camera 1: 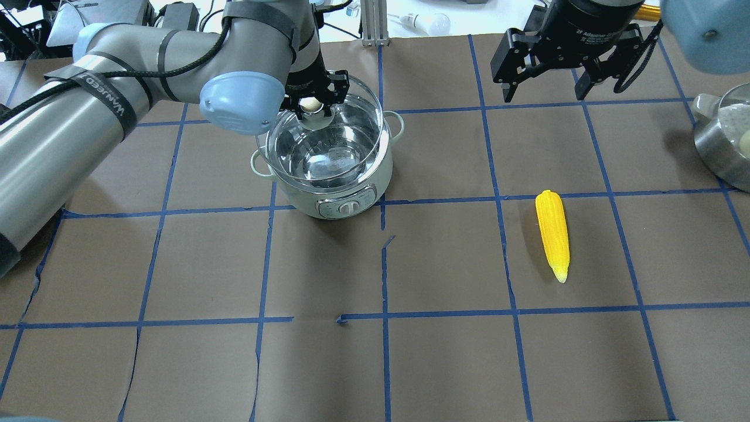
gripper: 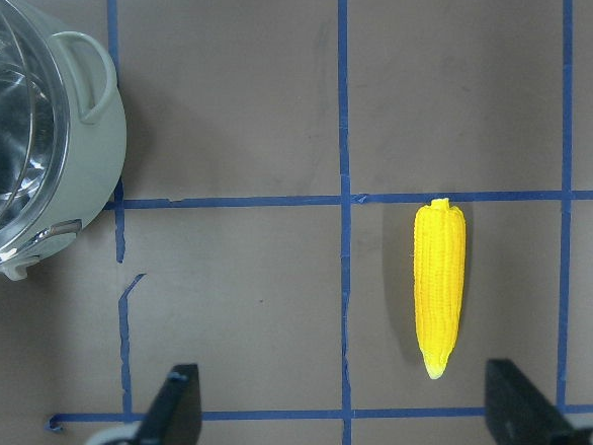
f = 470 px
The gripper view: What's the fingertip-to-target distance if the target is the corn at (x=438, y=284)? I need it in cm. 32.8 cm.
